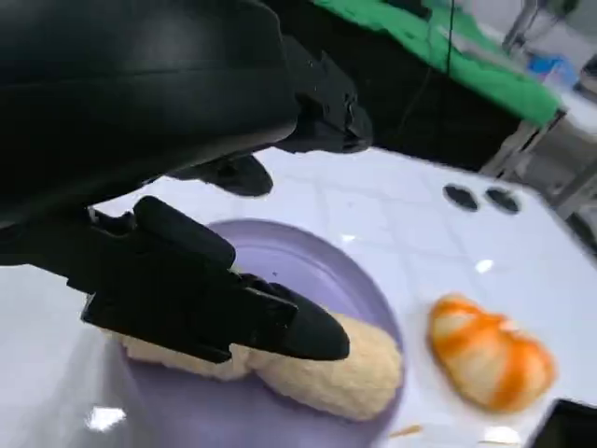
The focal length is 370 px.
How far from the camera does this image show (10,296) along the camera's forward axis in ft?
0.800

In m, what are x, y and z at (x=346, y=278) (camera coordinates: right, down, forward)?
(0.037, 0.046, 0.316)

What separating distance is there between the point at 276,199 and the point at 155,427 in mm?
243

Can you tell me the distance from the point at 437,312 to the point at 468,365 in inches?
2.05

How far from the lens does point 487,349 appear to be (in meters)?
0.268

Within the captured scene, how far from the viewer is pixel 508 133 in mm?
755

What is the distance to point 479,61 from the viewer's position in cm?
71.1

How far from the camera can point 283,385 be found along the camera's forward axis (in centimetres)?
22.1

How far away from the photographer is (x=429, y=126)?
2.541 feet

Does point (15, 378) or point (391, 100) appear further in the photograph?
point (391, 100)

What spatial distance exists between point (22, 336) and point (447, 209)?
445 millimetres

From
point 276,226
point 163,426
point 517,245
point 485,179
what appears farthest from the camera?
point 485,179

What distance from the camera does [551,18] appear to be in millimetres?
1125

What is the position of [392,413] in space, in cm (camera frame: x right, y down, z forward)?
(5.7, 12.0, 23.3)

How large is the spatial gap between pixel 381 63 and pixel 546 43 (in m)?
0.985

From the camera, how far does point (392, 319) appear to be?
285mm

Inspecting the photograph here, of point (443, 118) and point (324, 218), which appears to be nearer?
point (324, 218)

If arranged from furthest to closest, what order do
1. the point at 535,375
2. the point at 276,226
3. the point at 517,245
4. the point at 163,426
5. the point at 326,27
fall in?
1. the point at 326,27
2. the point at 517,245
3. the point at 276,226
4. the point at 535,375
5. the point at 163,426

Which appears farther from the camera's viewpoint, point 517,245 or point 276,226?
point 517,245

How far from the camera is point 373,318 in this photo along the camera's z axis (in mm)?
294

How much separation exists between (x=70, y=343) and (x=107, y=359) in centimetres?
2.7

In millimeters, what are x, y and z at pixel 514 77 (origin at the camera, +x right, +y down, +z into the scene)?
(385, -272, 664)

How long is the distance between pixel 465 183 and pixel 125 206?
1.491ft
